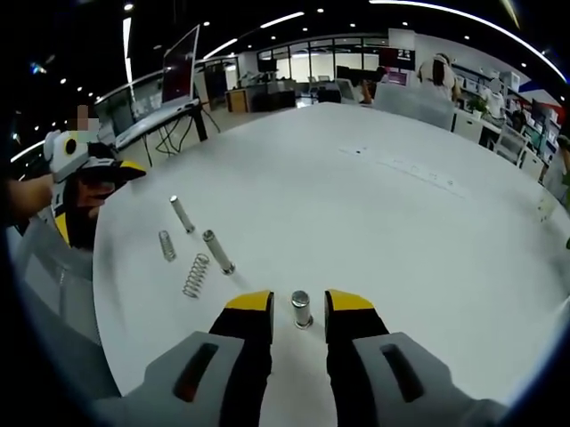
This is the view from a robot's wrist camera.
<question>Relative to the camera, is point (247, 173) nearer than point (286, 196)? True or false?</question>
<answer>false</answer>
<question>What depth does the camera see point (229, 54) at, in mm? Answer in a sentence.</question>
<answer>From the viewpoint of this photo, point (229, 54) is 4306 millimetres away.</answer>
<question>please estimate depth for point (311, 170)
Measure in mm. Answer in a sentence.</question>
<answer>Measured from the camera, point (311, 170) is 347 millimetres away.</answer>
